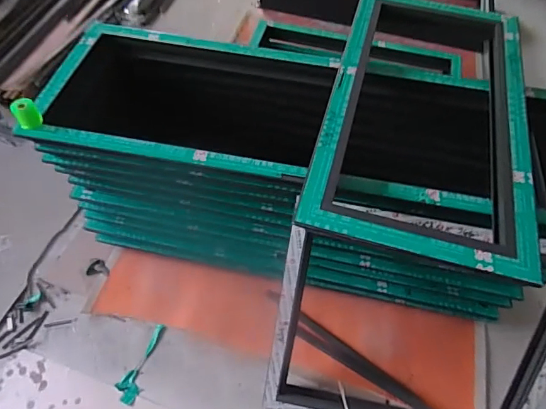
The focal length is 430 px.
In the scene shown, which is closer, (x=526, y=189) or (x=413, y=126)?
(x=526, y=189)

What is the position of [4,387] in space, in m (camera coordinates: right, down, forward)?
(-0.837, 0.569, 1.362)

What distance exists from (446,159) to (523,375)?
2.445ft

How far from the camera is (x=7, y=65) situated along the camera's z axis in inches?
84.52

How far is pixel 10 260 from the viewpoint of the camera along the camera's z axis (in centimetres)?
163.1

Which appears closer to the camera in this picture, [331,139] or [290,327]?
[331,139]

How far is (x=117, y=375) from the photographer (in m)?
1.39

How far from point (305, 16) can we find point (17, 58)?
5.218ft

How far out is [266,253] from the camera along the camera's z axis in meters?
1.45

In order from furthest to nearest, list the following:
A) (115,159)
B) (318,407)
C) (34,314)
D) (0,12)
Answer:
1. (0,12)
2. (34,314)
3. (318,407)
4. (115,159)

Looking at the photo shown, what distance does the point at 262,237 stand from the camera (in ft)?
4.52

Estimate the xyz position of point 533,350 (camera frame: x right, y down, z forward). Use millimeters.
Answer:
(737, 413, 1225)

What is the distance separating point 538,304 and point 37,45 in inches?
100.20

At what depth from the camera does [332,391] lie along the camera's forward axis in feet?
4.53

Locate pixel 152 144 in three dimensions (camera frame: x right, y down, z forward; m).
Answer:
(-0.301, -0.150, 1.078)

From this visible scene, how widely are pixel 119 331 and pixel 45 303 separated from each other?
12.08 inches

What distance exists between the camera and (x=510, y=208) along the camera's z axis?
0.92m

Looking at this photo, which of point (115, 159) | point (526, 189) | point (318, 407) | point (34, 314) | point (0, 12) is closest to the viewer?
point (526, 189)

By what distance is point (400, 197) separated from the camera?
1.02 m

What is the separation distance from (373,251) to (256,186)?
1.457ft

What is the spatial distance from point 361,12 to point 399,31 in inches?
49.43

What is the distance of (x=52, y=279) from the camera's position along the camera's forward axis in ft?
5.15

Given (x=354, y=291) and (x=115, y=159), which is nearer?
(x=115, y=159)
